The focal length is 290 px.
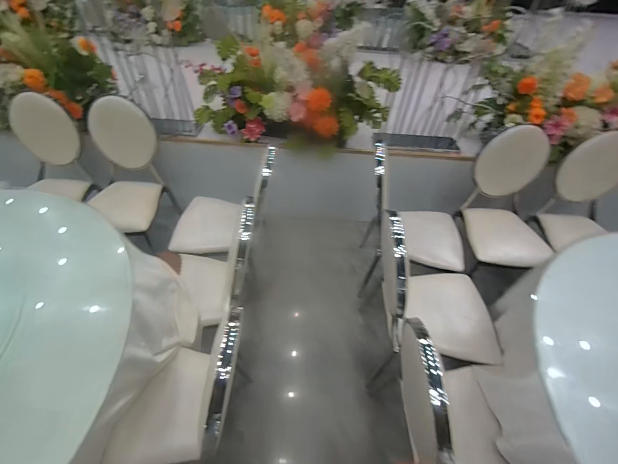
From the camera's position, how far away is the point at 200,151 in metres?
1.883

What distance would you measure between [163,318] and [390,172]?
170.9cm

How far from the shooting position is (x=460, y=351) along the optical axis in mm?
1237

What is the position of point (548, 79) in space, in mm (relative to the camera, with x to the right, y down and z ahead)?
(1417, -906, 1762)

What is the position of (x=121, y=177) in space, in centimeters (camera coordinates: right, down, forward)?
(-114.2, -33.5, 174.2)

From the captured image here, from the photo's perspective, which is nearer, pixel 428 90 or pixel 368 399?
pixel 368 399

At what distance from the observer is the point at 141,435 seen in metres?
0.965

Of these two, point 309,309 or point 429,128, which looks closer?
point 429,128

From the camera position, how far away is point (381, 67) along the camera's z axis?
1.648 m

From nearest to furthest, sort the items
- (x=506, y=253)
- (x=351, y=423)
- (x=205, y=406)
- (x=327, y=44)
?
(x=205, y=406) → (x=351, y=423) → (x=327, y=44) → (x=506, y=253)

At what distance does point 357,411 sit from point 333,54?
183.6 cm

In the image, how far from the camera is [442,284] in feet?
4.872

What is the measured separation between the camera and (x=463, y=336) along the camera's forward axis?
4.192 ft

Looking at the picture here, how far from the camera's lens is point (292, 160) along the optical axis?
1.984 meters

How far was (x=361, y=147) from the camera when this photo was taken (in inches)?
77.79

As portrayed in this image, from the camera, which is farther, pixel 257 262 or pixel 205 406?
pixel 257 262

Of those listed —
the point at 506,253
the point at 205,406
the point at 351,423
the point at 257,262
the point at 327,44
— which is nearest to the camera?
the point at 205,406

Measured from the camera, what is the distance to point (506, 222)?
1.916m

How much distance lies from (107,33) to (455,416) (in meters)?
2.408

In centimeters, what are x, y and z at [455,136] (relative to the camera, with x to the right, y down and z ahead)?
(95.8, -62.9, 193.9)

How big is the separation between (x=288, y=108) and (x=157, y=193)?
3.102ft

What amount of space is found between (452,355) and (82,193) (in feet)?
6.988

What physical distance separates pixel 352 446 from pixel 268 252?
4.074ft
